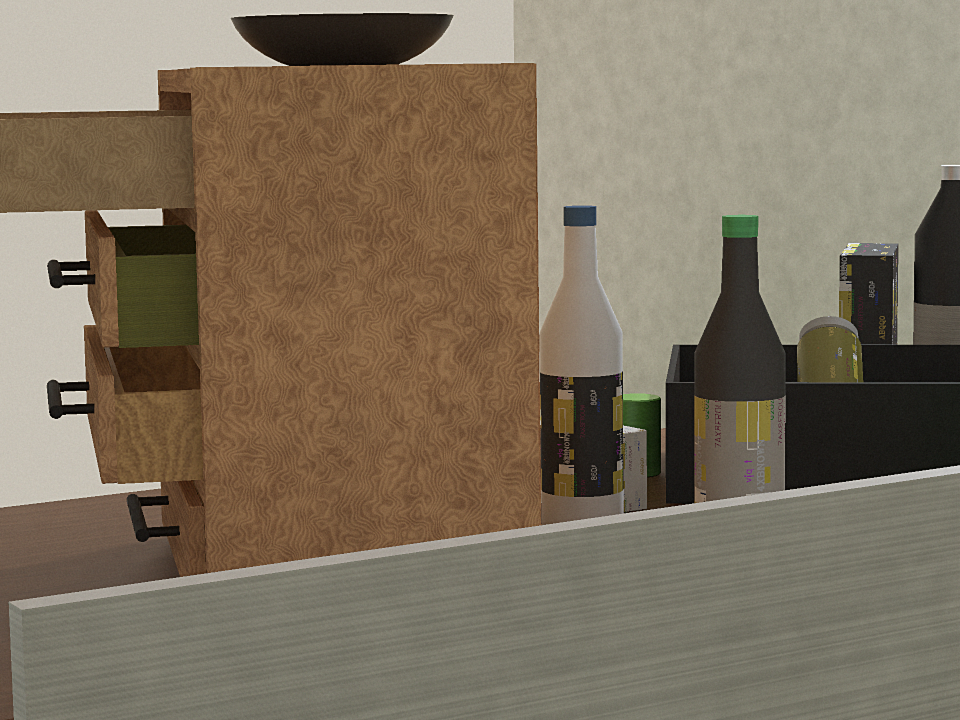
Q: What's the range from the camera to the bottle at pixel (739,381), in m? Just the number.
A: 1.75
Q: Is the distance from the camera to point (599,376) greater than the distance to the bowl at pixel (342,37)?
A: yep
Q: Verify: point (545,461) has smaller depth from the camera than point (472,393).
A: nope
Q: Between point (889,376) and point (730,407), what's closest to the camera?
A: point (730,407)
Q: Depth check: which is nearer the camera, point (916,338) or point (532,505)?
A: point (532,505)
